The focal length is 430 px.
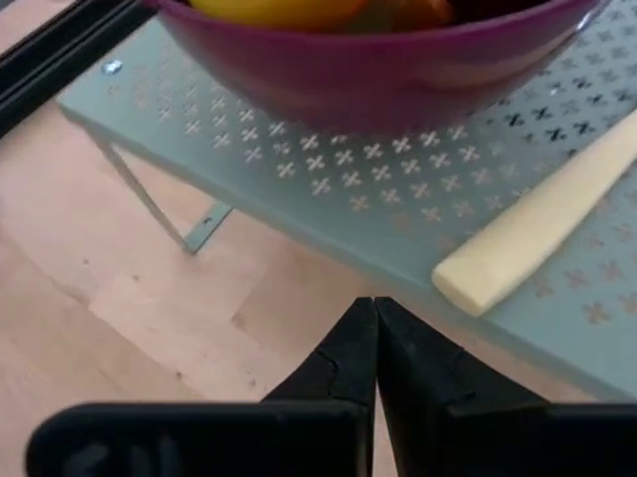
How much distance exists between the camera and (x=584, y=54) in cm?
17.9

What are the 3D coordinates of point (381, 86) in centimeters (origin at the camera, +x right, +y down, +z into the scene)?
(1.4, -3.5, 9.8)

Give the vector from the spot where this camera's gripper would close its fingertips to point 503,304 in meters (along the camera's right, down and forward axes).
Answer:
(0.044, 0.002, 0.023)

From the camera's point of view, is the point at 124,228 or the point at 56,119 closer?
the point at 124,228

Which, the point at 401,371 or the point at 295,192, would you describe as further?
the point at 295,192

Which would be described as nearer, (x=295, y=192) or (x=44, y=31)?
(x=295, y=192)

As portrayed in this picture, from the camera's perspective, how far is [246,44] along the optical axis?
3.70 inches

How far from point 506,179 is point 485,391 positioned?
0.365ft

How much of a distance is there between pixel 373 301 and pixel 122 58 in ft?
0.62

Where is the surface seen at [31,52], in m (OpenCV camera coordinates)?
(-0.296, -0.192, 0.447)

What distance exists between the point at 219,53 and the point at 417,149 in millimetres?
88

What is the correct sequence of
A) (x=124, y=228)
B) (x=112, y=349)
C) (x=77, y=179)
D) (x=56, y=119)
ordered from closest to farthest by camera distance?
(x=112, y=349)
(x=124, y=228)
(x=77, y=179)
(x=56, y=119)

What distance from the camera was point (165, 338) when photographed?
0.30 m

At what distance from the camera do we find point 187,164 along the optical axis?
0.574ft

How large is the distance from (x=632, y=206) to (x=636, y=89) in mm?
58

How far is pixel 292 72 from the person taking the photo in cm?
9.7

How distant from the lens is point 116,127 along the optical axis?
0.19 metres

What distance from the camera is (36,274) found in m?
0.34

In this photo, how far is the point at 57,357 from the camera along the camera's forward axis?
0.986 ft

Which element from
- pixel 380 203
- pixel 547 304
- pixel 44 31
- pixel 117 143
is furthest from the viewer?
pixel 44 31

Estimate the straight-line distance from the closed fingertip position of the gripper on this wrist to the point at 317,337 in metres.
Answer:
0.19

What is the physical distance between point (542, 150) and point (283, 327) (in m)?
0.20

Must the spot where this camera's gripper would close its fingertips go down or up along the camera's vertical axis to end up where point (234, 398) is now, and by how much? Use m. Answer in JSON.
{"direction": "down", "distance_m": 0.083}

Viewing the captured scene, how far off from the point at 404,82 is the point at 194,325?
0.25 meters

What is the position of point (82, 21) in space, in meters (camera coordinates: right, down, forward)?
(-0.258, -0.238, 0.474)

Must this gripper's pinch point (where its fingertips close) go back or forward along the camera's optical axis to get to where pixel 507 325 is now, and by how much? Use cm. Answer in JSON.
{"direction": "forward", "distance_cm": 2.0}

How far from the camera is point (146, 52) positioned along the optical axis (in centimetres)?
21.5
